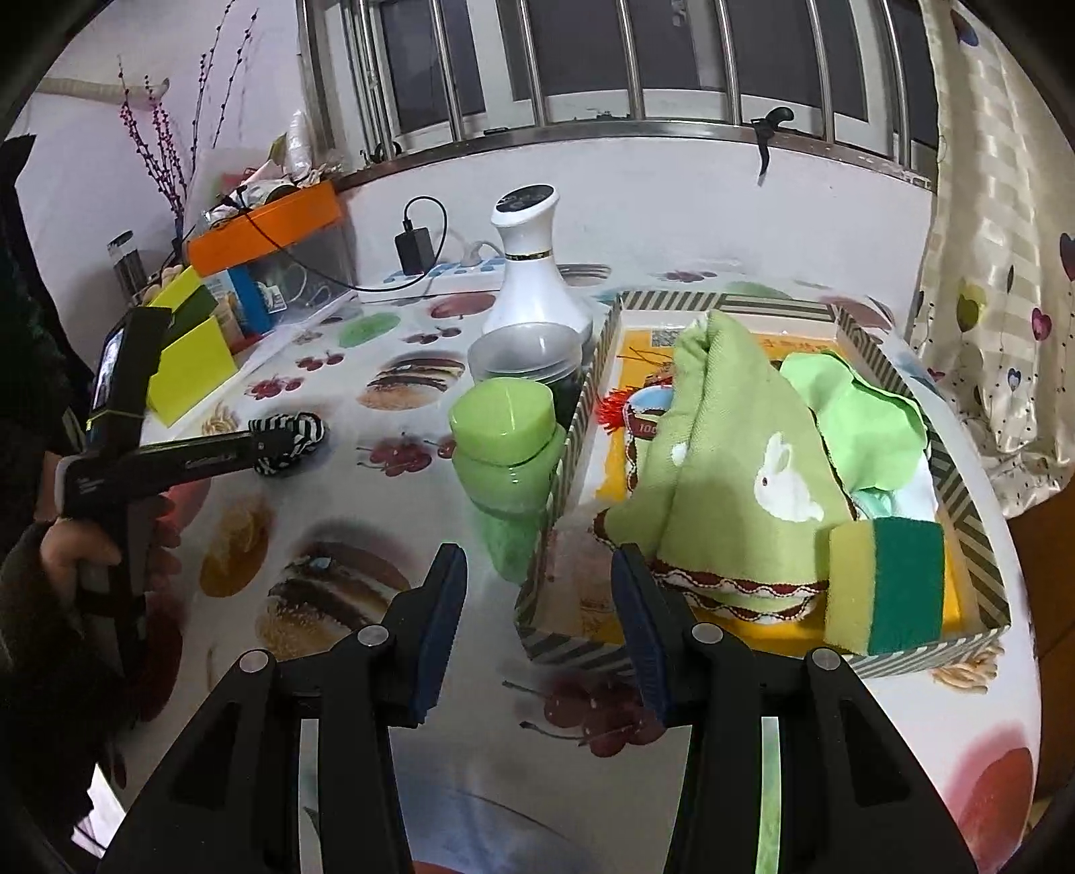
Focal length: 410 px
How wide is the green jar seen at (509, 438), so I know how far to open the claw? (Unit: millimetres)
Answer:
Approx. 52 millimetres
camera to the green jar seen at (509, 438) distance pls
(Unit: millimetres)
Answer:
Approx. 181 millimetres
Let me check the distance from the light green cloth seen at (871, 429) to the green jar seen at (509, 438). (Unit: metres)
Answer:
Approx. 0.204 metres
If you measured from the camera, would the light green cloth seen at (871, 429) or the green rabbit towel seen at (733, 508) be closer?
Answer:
The green rabbit towel
